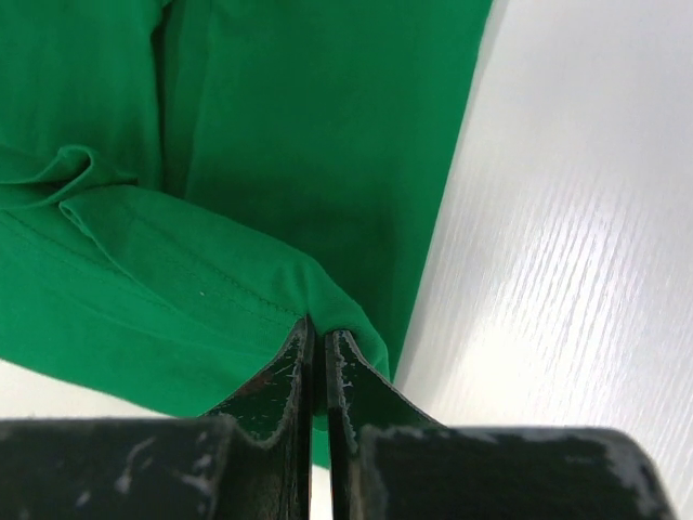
Query: Compared with point column 558, row 105, is point column 227, row 153 closer to the camera? Answer yes or no.
Result: no
Query: How do point column 582, row 309 and point column 197, row 275 compare, which is closer to the camera?
Result: point column 197, row 275
Query: nearer the camera? point column 521, row 399 or point column 239, row 254
Result: point column 239, row 254
Query: how far is point column 558, row 105 from point column 239, row 254 in real life
Result: 0.137 m
Query: need distance point column 521, row 399 to point column 197, row 275
Result: 0.153 m
